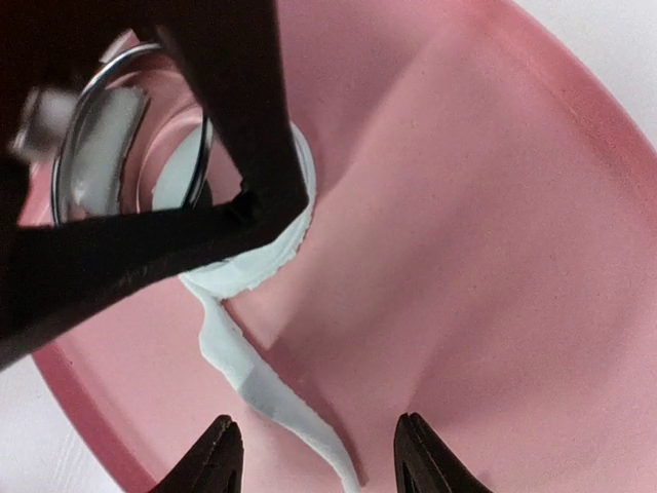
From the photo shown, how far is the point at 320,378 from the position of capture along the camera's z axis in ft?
0.332

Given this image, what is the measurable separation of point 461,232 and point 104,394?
5.75 inches

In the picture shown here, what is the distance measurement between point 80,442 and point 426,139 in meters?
0.196

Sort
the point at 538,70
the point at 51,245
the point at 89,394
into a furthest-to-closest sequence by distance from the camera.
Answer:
the point at 89,394 → the point at 538,70 → the point at 51,245

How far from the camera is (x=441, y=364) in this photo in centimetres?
9.5

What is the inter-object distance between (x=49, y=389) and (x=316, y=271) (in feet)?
0.455

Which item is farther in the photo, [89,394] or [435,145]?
[89,394]

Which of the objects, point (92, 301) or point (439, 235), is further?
point (439, 235)

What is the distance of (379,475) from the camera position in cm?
9.8

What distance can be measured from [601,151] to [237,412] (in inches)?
5.67

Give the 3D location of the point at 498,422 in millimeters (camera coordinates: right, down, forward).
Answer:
(55, 54, 91)

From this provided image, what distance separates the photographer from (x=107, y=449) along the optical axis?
119 millimetres

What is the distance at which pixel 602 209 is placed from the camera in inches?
3.29

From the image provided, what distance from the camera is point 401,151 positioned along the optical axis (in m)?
0.096

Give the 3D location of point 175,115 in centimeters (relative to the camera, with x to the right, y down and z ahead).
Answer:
(-4.7, -4.3, 10.3)

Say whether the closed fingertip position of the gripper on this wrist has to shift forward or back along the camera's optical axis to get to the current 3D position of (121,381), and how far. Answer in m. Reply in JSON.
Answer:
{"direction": "forward", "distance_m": 0.022}

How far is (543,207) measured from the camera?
88 millimetres

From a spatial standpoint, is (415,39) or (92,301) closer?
(92,301)

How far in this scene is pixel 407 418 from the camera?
0.088 meters

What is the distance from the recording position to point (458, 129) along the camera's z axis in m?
0.092

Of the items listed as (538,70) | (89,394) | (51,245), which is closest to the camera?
(51,245)

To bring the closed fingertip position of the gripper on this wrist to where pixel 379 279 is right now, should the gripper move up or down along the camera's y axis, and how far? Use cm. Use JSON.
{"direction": "up", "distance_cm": 4.2}

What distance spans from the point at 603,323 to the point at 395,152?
84 millimetres

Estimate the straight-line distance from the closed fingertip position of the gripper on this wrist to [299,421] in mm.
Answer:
11

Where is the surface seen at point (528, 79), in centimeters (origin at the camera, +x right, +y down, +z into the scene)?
(6.3, -5.1, 8.7)

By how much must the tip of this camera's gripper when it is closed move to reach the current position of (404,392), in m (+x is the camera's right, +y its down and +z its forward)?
(0.022, -0.008, 0.003)
